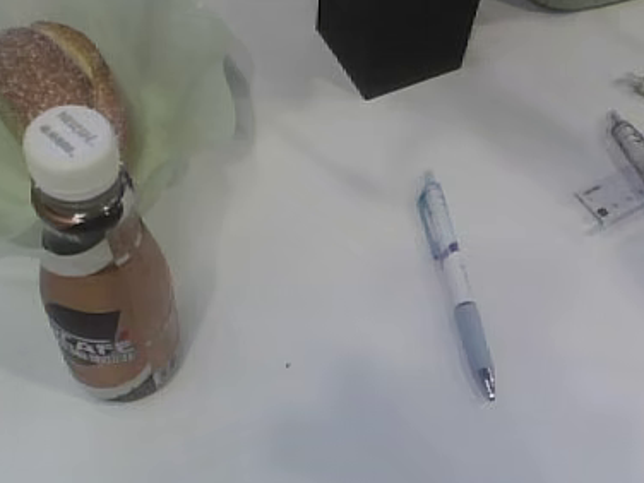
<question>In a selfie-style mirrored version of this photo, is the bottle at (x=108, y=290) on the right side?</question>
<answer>yes</answer>
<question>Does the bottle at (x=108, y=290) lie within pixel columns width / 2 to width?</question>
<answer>no</answer>
